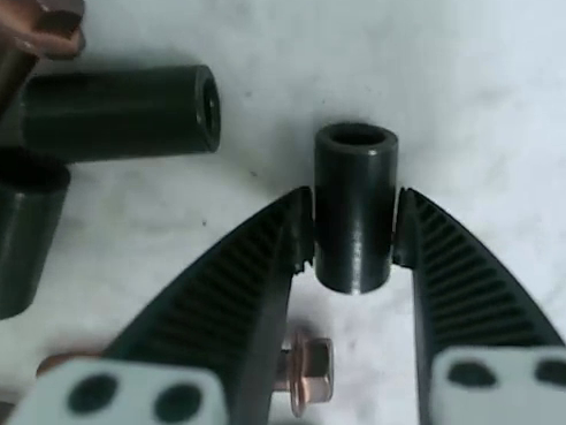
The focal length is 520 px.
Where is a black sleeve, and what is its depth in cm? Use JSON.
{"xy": [357, 160], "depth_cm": 11.6}
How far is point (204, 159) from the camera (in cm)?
13.3
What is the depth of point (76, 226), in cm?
13.7
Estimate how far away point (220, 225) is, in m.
0.14
